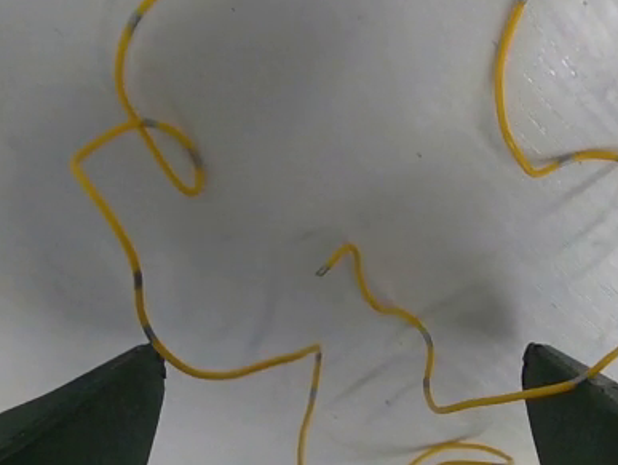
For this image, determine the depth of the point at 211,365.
16.3 cm.
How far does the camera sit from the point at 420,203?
Looks like 13.7 cm.
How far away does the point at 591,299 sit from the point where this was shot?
The point at 591,299 sits about 14.7 cm away.
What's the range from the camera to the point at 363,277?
Its depth is about 14.7 cm.
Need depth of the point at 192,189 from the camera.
Depth: 13.9 cm.
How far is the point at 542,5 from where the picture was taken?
Roughly 11.7 cm.
